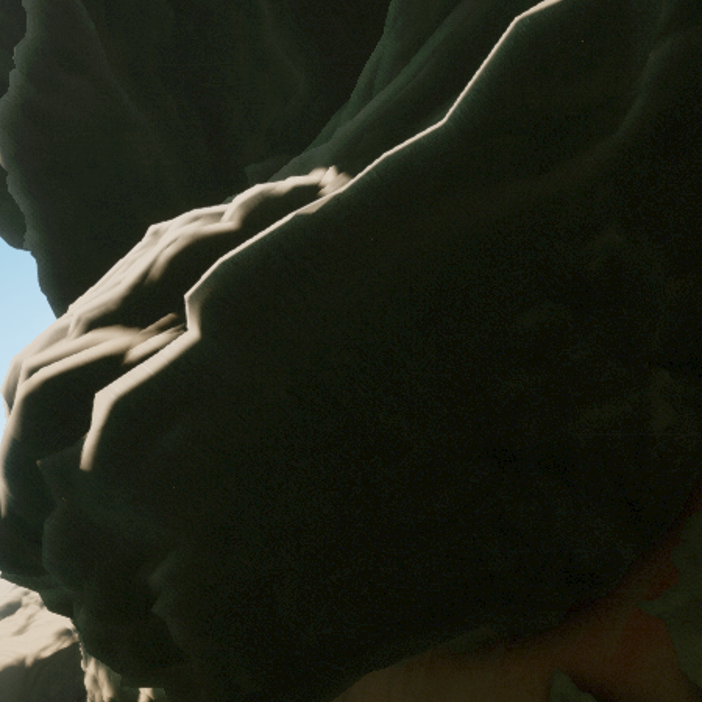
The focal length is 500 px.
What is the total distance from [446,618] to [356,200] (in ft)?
19.0

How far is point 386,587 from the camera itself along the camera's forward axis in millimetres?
6157

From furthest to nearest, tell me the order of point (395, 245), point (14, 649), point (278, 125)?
point (14, 649), point (278, 125), point (395, 245)

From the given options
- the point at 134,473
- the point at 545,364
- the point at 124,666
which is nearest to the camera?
the point at 134,473

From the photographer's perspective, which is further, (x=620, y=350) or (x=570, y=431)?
(x=620, y=350)

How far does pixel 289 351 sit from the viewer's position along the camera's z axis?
18.9ft

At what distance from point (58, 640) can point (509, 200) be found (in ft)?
171

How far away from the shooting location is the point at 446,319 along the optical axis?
19.0 feet

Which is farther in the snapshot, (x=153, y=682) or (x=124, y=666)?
(x=153, y=682)

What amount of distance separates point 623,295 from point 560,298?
1062 millimetres

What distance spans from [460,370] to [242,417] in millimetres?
2615

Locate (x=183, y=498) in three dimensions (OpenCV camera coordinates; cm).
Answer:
(-187, 168, 562)

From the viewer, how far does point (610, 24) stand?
4.44 m

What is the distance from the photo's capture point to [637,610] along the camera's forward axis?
7170 millimetres

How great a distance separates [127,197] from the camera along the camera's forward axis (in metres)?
23.7

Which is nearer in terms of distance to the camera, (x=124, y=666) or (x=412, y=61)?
(x=124, y=666)

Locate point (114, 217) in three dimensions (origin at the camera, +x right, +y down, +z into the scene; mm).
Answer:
(-10312, -5708, 23447)

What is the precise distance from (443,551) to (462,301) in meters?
3.24

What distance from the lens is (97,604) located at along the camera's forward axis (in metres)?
6.45

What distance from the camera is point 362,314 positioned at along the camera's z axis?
5689mm

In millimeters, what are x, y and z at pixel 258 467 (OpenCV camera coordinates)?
(-1061, 1374, 5768)

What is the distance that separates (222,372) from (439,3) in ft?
30.3

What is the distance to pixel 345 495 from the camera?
229 inches
